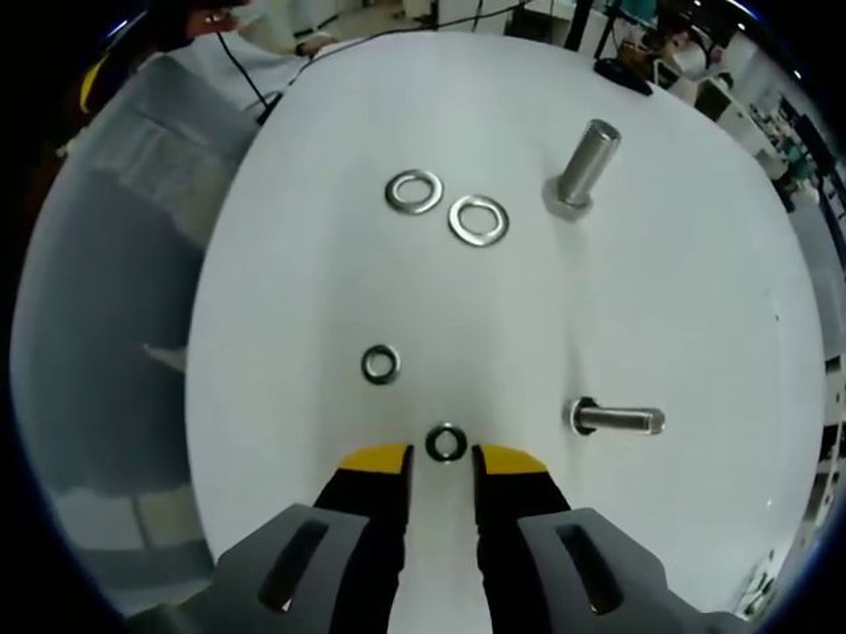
Operator: In this image, is the small washer near (x=447, y=443) narrower than 4 cm? (yes/no)
Robot: yes
